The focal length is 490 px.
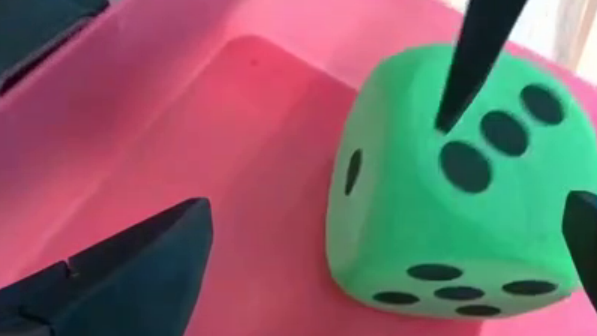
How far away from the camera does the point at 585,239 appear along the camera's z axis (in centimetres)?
9.5

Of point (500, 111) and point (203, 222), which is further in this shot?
point (500, 111)

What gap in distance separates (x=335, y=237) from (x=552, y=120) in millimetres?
85

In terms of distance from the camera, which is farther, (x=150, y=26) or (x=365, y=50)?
(x=365, y=50)

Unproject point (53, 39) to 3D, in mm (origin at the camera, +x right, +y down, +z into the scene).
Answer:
(-77, -41, 162)

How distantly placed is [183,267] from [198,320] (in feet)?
0.321

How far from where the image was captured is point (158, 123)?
8.57 inches

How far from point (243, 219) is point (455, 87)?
122 millimetres

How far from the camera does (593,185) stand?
147mm

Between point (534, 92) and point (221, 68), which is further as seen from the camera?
point (221, 68)

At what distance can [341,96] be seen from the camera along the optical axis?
9.54 inches

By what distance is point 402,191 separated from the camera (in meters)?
0.136

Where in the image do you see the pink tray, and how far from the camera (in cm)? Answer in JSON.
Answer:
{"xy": [87, 69], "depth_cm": 16.3}

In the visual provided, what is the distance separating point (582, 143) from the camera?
0.502 ft

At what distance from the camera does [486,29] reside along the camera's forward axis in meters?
0.095

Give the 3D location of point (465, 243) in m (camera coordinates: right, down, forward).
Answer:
(0.046, 0.021, 0.132)

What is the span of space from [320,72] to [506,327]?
146 millimetres

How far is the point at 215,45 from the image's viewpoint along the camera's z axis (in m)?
0.237
